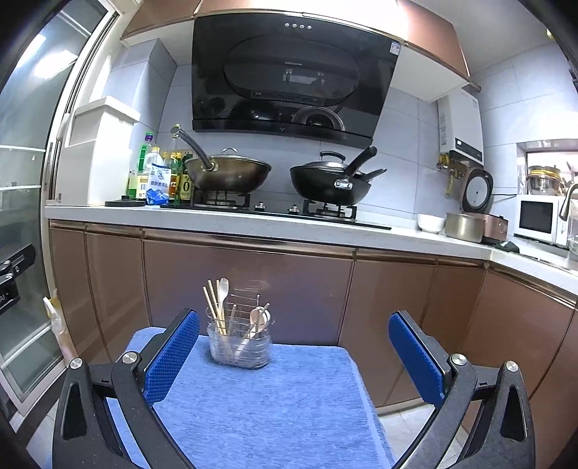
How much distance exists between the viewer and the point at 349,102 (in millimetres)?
815

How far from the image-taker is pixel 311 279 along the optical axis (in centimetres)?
55.6

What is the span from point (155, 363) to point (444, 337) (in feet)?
3.031

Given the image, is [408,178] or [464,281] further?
[408,178]

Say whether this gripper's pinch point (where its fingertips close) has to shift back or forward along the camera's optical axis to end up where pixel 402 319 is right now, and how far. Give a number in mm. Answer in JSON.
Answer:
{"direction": "back", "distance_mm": 30}

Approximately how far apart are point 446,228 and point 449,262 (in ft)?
1.455

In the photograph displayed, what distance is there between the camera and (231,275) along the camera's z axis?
0.534 m

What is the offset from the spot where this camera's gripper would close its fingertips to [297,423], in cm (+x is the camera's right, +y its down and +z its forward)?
(0.4, 29.3, 18.7)

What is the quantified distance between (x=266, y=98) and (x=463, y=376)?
3.114 ft

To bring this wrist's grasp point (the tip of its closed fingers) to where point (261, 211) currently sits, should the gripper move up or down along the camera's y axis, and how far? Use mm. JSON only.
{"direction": "up", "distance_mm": 131}

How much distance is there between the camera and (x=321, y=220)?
0.630 metres

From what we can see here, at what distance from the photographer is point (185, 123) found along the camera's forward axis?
942mm

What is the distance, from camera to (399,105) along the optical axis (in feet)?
3.314

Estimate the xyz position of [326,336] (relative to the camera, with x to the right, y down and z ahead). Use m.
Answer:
(0.093, 0.260, 0.598)

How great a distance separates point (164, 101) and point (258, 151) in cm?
65.0

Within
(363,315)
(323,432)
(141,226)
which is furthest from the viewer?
(363,315)

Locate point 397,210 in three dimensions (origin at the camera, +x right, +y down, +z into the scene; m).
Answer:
(0.571, -0.199, 1.134)

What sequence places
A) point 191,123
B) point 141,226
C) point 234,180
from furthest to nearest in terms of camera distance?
point 191,123 → point 234,180 → point 141,226

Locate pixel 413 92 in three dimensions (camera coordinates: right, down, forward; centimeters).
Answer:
(71.6, -92.6, 95.6)

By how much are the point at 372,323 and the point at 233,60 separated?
1.052 metres

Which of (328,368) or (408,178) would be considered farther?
(408,178)

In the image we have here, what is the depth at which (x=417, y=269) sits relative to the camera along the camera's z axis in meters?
0.585

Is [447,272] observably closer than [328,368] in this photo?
No

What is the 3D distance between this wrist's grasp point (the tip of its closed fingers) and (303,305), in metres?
0.456

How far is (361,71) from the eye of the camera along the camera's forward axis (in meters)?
0.682

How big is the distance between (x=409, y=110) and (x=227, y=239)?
1.269 meters

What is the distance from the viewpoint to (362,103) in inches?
31.94
